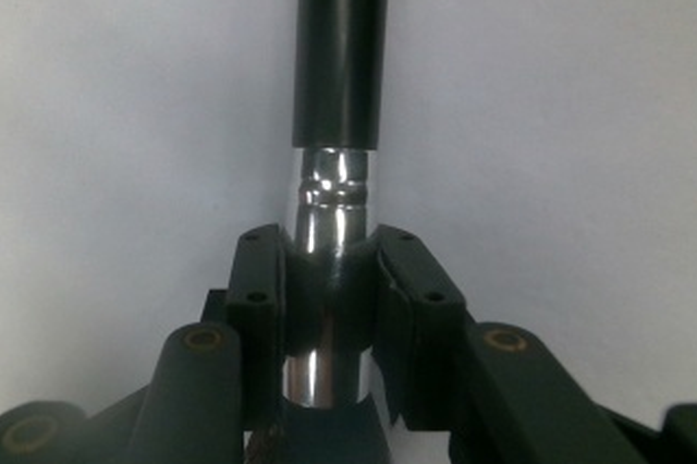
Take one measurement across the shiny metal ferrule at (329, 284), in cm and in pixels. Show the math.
Real size ≈ 4.3 cm
Endpoints: (328, 406), (332, 149)
Size in the image = √((332 − 328)² + (406 − 149)²) = 257 px
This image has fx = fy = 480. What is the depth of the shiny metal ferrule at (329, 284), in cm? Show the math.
Distance from the camera = focal length × real size / size in the image = 480 × 4.3 / 257 = 8.0 cm
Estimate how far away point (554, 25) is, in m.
0.096
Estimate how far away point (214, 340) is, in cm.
6.8
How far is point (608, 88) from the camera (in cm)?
9.9
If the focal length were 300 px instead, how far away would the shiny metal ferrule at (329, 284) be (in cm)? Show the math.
Distance from the camera = focal length × real size / size in the image = 300 × 4.3 / 257 = 5.0 cm
